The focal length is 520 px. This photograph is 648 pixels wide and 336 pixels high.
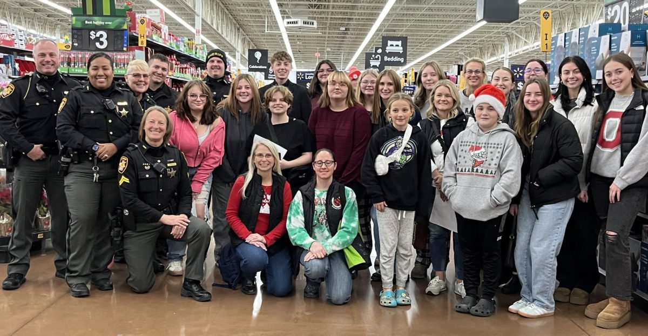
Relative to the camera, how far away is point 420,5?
1878cm

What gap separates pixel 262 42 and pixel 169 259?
89.4 ft

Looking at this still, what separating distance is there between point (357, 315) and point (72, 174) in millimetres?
2199

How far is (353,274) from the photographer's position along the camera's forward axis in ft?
13.6

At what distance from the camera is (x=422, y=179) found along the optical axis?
143 inches

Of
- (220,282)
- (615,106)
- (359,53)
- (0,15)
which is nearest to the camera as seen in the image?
(615,106)

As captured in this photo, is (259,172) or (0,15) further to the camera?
(0,15)

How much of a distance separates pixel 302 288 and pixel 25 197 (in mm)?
2166

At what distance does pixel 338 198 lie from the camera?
3684 millimetres

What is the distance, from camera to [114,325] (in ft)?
10.3

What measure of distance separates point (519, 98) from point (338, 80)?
4.20 ft

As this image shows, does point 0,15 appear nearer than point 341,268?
No

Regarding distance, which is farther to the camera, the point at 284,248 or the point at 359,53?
the point at 359,53

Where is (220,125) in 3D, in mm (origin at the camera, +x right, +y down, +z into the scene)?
(-817, -335, 4109)

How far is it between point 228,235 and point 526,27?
71.6ft

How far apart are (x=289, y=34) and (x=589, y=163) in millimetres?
24409

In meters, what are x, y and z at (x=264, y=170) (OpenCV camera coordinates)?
(-0.43, 0.02, 3.78)

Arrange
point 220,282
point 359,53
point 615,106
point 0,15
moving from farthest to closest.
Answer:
point 359,53 > point 0,15 > point 220,282 > point 615,106

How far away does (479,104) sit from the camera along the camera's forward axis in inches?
132

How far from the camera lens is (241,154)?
4215mm

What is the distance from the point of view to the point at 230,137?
13.8 feet

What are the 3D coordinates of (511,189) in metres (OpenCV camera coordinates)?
(1.17, 0.13, 3.25)

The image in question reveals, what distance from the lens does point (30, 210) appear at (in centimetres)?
389
